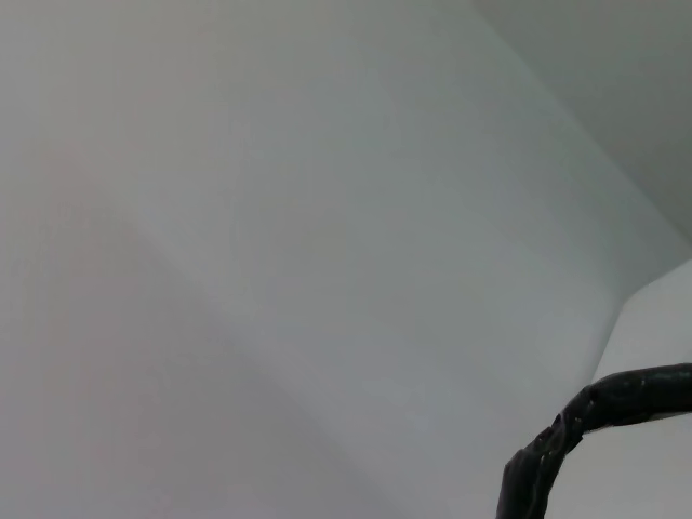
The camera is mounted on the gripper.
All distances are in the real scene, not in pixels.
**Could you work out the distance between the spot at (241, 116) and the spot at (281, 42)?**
Approx. 107 millimeters

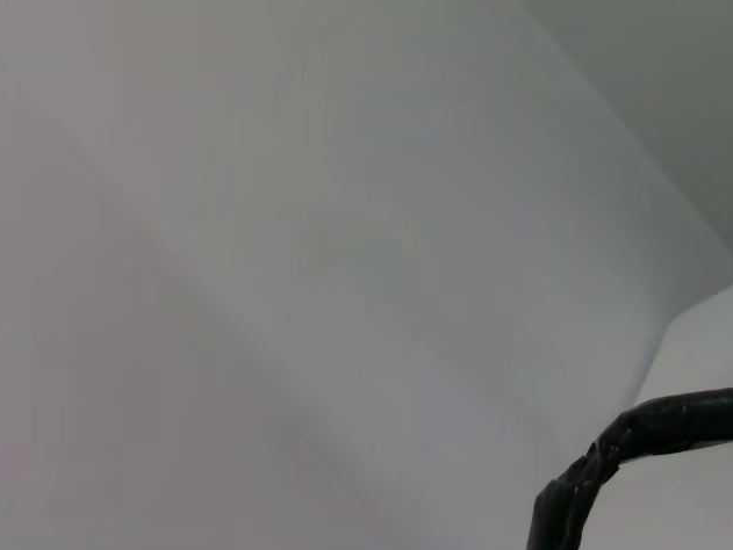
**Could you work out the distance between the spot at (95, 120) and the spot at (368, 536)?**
Approx. 314 millimeters

